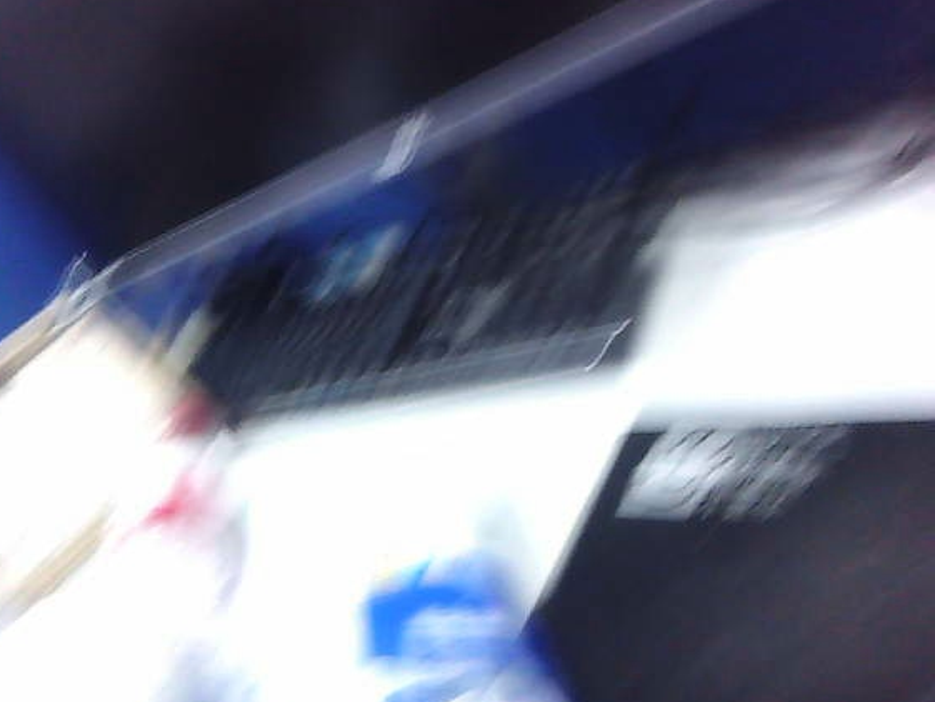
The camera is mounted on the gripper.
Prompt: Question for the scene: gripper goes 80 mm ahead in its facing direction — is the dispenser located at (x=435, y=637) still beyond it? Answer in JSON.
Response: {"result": true}

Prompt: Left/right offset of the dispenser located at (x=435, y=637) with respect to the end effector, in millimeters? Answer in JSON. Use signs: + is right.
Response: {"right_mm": 15}

